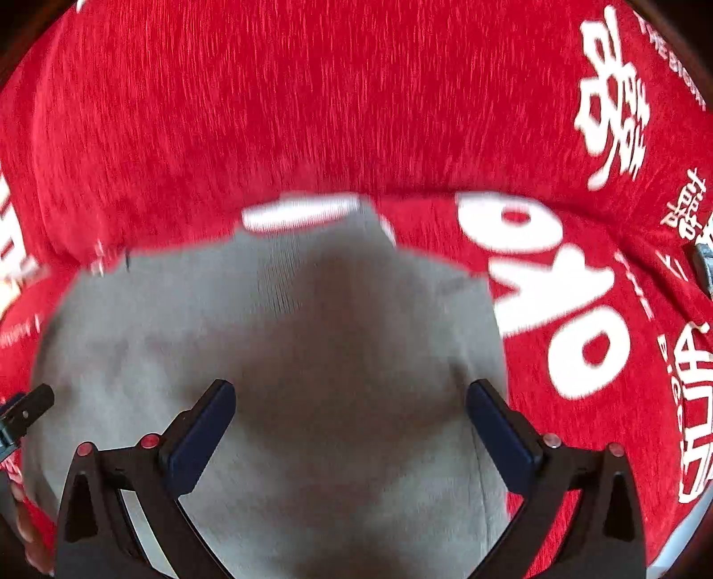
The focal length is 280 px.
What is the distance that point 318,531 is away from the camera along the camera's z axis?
0.098 m

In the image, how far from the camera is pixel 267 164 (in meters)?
0.168

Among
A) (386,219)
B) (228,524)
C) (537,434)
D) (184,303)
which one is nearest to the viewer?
(537,434)

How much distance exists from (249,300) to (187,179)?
108 mm

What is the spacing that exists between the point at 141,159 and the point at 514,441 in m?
0.263

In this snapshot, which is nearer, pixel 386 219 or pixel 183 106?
pixel 183 106

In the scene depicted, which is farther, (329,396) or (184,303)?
(184,303)

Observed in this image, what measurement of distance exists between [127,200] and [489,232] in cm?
30.4

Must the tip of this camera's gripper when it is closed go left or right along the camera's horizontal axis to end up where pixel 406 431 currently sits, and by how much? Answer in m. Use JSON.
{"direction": "right", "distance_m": 0.026}

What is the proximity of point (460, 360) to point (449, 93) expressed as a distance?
0.159m

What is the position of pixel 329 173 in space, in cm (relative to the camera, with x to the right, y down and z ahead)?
(-1.5, -9.4, 18.2)

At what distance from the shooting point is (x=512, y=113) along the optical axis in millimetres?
130

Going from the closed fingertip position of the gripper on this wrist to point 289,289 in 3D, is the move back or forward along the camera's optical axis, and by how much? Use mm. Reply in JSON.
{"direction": "forward", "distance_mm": 39}

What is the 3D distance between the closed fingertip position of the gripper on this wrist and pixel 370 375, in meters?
0.013

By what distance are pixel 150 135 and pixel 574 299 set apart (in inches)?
13.32

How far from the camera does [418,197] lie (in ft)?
0.686

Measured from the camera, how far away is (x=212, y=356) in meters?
0.148

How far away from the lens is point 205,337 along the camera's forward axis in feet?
0.508

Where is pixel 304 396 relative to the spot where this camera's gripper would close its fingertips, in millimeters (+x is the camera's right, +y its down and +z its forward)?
(-25, 12, 8)

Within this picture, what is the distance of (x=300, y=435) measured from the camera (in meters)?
0.127

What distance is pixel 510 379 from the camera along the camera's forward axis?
13.8 cm

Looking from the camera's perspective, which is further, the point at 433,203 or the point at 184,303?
the point at 433,203

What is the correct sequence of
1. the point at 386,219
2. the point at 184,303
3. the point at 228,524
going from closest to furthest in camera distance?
the point at 228,524 → the point at 184,303 → the point at 386,219

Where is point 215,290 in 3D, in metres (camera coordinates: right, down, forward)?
(-0.093, -0.009, 0.174)

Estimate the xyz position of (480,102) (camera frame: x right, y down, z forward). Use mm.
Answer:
(84, -130, 127)

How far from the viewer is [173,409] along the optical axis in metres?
0.130

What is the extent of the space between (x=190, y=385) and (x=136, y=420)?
5.0cm
